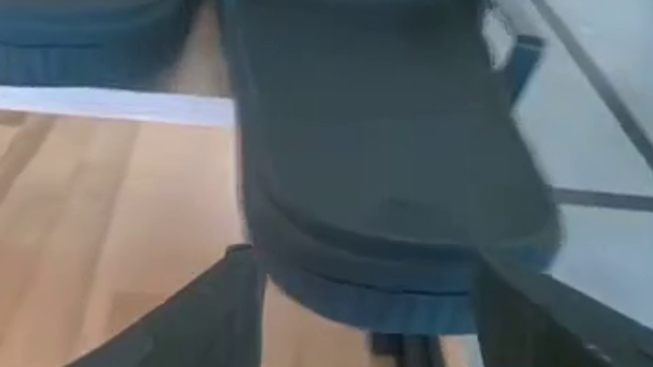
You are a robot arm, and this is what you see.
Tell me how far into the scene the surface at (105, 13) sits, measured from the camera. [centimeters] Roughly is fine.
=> 18 centimeters
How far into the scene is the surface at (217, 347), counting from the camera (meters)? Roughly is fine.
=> 0.08 meters
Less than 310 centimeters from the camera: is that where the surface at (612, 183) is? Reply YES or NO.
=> YES
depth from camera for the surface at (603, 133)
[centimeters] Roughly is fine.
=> 205 centimeters
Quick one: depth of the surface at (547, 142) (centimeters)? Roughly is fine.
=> 196 centimeters
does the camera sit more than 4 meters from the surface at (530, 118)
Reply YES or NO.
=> NO
